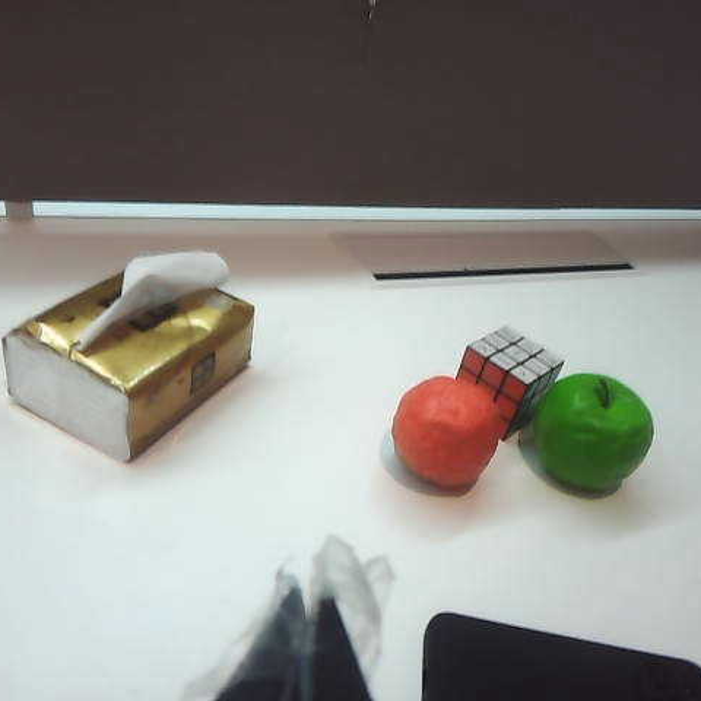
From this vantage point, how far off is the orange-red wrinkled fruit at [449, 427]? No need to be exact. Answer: 42 cm
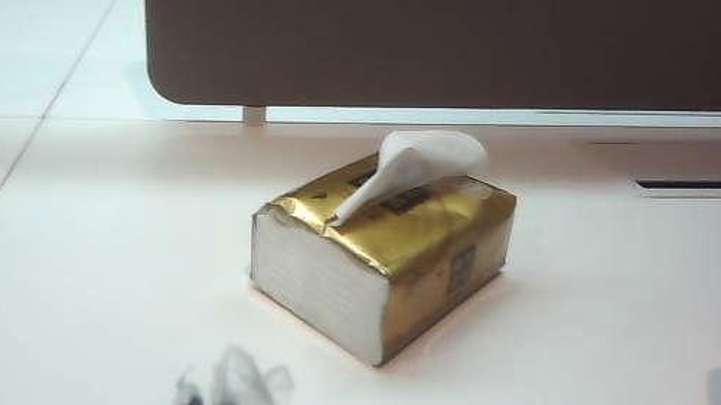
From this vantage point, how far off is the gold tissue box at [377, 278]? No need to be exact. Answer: 33 cm
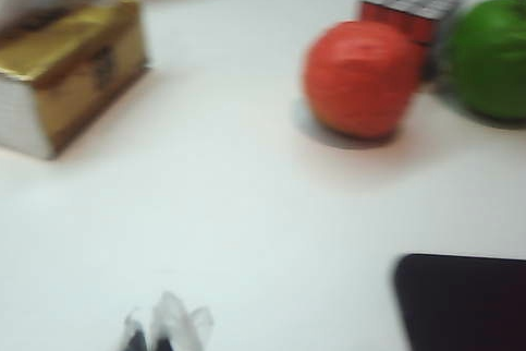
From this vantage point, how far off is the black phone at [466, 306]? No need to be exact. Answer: 22 cm
